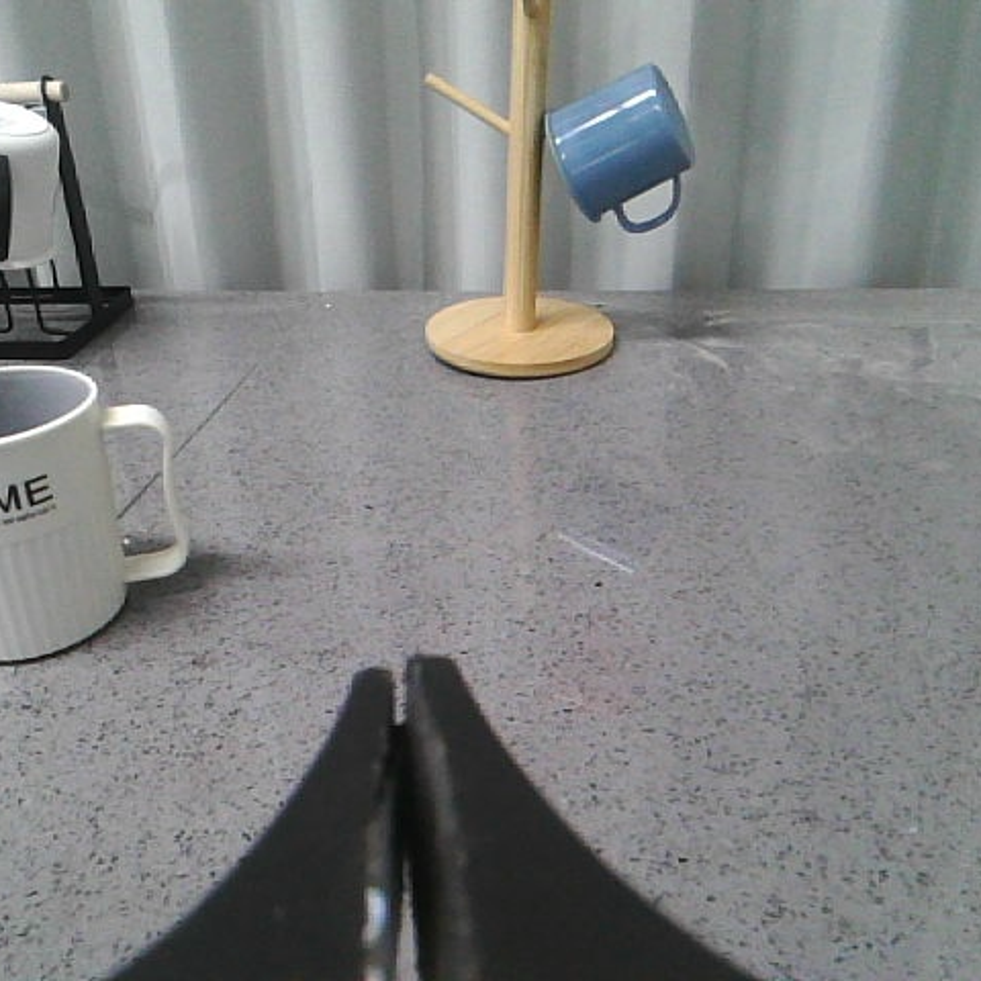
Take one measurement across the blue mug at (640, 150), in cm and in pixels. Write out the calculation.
Physical size ~ 7.2 cm
Endpoints: (569, 186), (686, 128)
Size in the image = sqrt((686 - 569)**2 + (186 - 128)**2) = 131 px
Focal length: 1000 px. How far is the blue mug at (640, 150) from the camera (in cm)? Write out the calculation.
Depth = focal length * physical size / size in the image = 1000 * 7.2 / 131 = 55.0 cm
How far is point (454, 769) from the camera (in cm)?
8.8
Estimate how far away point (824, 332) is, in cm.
68.0
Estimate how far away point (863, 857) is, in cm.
29.3
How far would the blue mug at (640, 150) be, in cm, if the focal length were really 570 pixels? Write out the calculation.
Depth = focal length * physical size / size in the image = 570 * 7.2 / 131 = 31.3 cm
